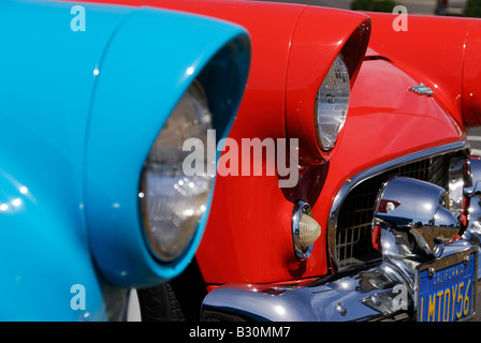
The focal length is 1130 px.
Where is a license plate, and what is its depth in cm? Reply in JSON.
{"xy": [448, 287], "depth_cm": 187.3}
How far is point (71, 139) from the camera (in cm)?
115.5
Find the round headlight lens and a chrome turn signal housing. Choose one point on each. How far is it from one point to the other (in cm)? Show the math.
Round headlight lens: pixel (172, 182), depth ≈ 122.1 cm
Chrome turn signal housing: pixel (304, 230), depth ≈ 172.1 cm
Difference across the image ≈ 18.7 cm
Depth difference = 172.1 − 122.1 = 50.0 cm
Distance = √(difference across the image² + depth difference²) = √(18.7² + 50.0²) = 53.4 cm
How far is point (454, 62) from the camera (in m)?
2.179
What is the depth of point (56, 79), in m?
1.169
